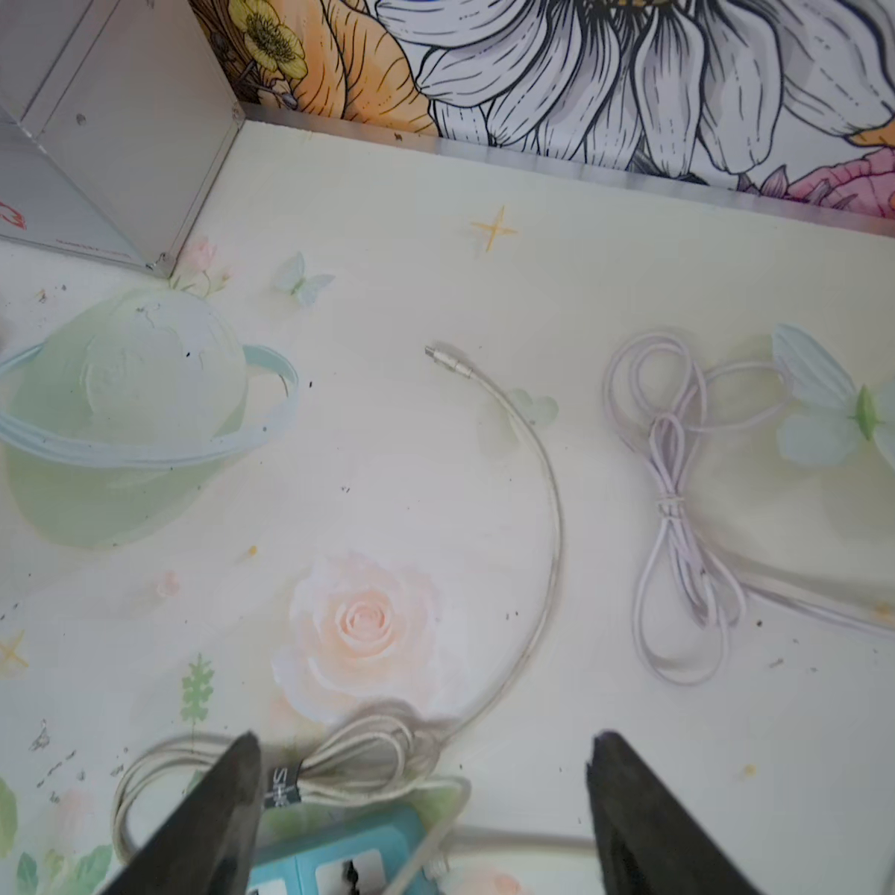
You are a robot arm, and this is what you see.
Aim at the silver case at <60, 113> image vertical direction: Up.
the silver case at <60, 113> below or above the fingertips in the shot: Above.
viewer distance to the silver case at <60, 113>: 0.295m.
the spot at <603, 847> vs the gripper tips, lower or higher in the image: Lower.
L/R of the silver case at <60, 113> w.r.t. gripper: Left.
